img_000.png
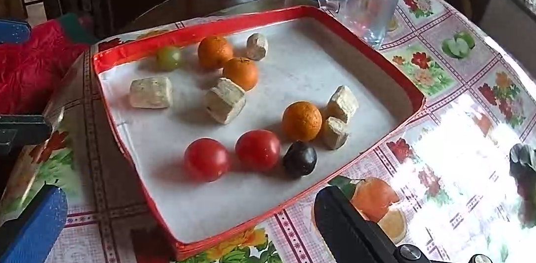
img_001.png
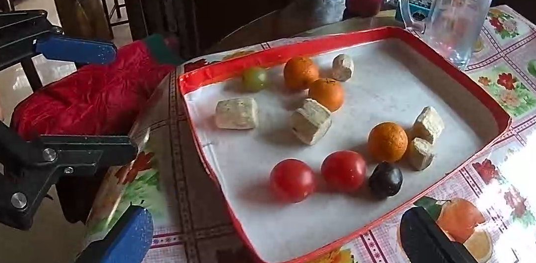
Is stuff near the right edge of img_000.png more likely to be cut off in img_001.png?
yes
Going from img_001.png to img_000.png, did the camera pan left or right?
right
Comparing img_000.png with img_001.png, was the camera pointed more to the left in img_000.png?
no
